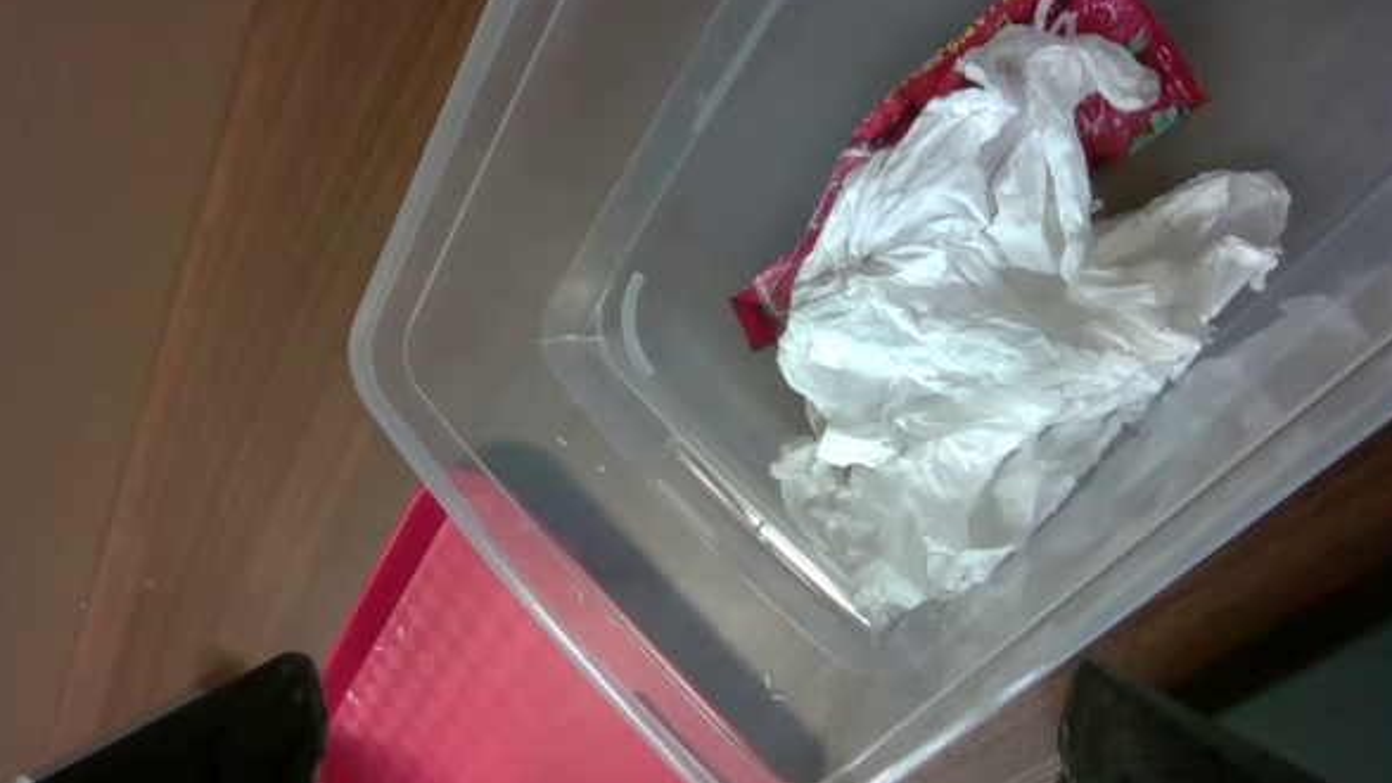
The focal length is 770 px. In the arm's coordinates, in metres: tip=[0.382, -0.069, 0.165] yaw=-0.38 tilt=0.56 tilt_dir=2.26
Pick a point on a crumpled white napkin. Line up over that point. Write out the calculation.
Crumpled white napkin: at (1011, 364)
Spot straight below the gripper: (931, 463)
Offset right in the picture ≈ 0.020 m
Offset up in the picture ≈ 0.029 m
Picture right, in the arm's axes = (cos(yaw), sin(yaw)) = (cos(-0.38), sin(-0.38)) = (0.929, -0.371)
Picture up, in the arm's axes = (-sin(yaw), cos(yaw)) = (0.371, 0.929)
Move = offset right · picture right + offset up · picture up = 0.020 · (0.929, -0.371) + 0.029 · (0.371, 0.929) = (0.029, 0.020) m
New position = tip + move = (0.382, -0.069) + (0.029, 0.020) = (0.411, -0.049) m
Distance to move = √(0.029² + 0.020²) = 0.035 m
Lined up before the move (within 0.02 m)? 0.035 ≥ 0.02, so no
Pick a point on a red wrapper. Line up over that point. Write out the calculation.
Red wrapper: at (762, 304)
Spot straight below the gripper: (931, 463)
Offset right in the picture ≈ -0.058 m
Offset up in the picture ≈ 0.041 m
Picture right, in the arm's axes = (cos(yaw), sin(yaw)) = (cos(-0.38), sin(-0.38)) = (0.929, -0.371)
Picture up, in the arm's axes = (-sin(yaw), cos(yaw)) = (0.371, 0.929)
Move = offset right · picture right + offset up · picture up = -0.058 · (0.929, -0.371) + 0.041 · (0.371, 0.929) = (-0.039, 0.060) m
New position = tip + move = (0.382, -0.069) + (-0.039, 0.060) = (0.343, -0.009) m
Distance to move = √((-0.039)² + 0.060²) = 0.072 m
Lined up before the move (within 0.02 m)? 0.072 ≥ 0.02, so no
